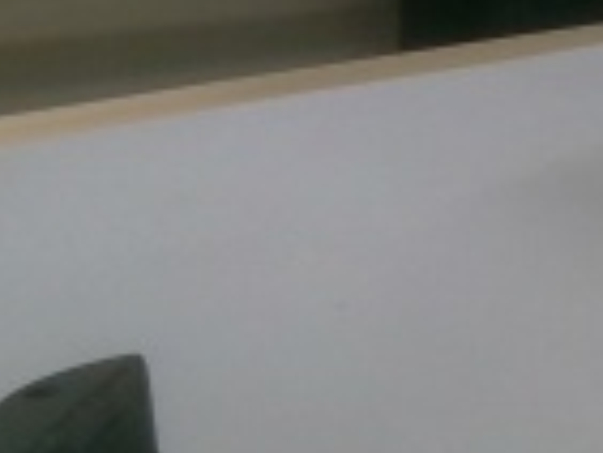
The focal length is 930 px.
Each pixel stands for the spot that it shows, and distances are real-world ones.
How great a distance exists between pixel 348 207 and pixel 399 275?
0.192 feet

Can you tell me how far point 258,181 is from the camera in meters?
0.391

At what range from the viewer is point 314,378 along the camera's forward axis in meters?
0.265

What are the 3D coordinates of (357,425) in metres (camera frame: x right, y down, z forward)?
(0.015, 0.053, 0.245)

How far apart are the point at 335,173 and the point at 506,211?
0.251ft

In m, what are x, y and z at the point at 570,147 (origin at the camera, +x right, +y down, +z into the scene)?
(0.127, -0.038, 0.429)

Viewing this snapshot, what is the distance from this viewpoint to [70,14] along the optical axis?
5.301ft

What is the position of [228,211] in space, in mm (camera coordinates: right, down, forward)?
(-25, -5, 366)

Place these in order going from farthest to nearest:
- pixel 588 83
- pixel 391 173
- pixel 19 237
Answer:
1. pixel 588 83
2. pixel 391 173
3. pixel 19 237

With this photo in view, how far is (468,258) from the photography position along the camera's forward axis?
0.329m

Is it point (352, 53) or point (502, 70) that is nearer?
point (502, 70)

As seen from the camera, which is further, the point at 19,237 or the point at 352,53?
the point at 352,53

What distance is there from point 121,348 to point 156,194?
111mm

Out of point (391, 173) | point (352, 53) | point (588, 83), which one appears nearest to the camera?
point (391, 173)

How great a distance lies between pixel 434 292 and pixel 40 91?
1.425 m

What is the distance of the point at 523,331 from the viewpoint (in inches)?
11.15

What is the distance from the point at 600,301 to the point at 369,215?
0.327 feet

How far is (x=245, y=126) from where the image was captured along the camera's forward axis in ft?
1.482

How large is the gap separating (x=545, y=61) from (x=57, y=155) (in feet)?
0.950

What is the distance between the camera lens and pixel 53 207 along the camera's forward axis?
1.215 feet

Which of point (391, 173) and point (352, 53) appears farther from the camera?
point (352, 53)

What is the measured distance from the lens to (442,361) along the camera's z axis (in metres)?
0.270

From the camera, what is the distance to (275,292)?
1.013 feet
